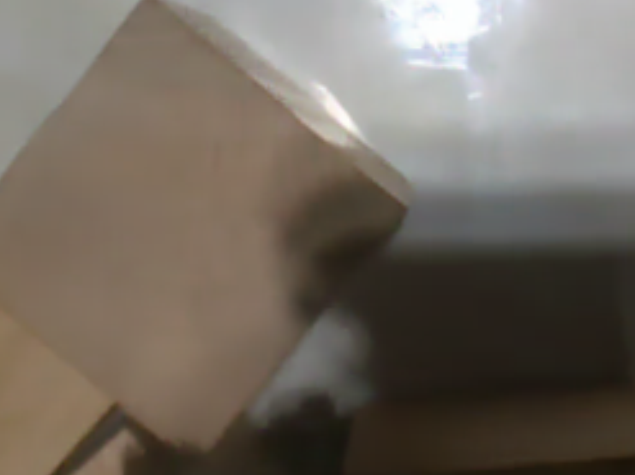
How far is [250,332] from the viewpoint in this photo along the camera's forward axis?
20.0 cm

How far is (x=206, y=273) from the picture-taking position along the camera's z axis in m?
0.20

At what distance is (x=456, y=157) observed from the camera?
0.832 feet

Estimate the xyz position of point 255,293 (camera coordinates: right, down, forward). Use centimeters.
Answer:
(-1.0, 1.0, 19.9)

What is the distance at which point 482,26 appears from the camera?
0.25 meters

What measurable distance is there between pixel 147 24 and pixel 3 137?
7.9 cm

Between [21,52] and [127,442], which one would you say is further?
[21,52]

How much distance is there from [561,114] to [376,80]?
0.04m

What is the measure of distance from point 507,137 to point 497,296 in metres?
0.04

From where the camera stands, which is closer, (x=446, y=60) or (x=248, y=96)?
(x=248, y=96)

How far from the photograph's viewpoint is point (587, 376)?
0.26 meters

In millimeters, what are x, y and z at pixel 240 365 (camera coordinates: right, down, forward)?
(-13, 22, 201)

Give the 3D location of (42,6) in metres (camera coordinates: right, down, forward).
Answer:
(-0.061, -0.051, 0.257)

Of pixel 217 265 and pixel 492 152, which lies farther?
pixel 492 152

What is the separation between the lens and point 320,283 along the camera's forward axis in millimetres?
198

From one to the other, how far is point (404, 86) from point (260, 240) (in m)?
0.07

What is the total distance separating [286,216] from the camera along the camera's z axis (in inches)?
7.75

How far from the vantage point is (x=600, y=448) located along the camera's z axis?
204 mm

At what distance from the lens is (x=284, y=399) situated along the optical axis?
26.3cm
